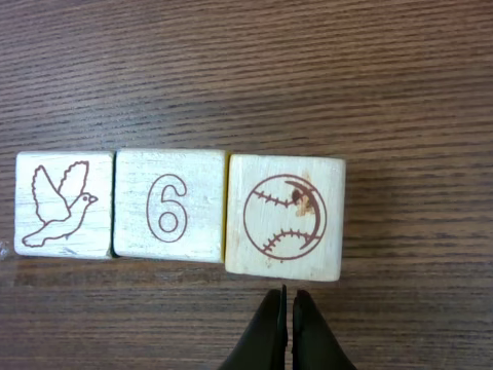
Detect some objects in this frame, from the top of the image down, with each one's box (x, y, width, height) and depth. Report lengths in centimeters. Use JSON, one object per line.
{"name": "white wooden block", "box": [114, 149, 114, 114], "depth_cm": 8.6}
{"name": "white wooden block", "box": [14, 151, 100, 108], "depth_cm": 9.0}
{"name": "white wooden block", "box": [225, 155, 120, 127], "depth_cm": 8.2}

